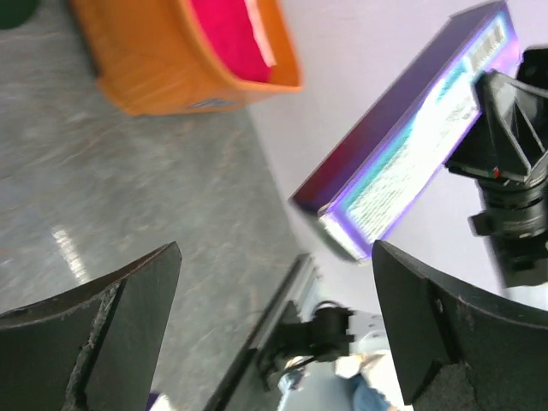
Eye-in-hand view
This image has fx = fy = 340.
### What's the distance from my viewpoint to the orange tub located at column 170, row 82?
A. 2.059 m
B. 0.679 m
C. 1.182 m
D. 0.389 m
D

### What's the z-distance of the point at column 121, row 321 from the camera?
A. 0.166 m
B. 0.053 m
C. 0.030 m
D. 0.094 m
D

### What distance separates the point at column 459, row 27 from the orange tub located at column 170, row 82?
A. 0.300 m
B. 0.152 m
A

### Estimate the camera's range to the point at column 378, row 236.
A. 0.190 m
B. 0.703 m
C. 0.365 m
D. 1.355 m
A

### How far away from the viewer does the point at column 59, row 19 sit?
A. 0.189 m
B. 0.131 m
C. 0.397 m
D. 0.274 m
C

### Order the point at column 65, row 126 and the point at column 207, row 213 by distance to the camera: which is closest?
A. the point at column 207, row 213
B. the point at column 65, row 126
B

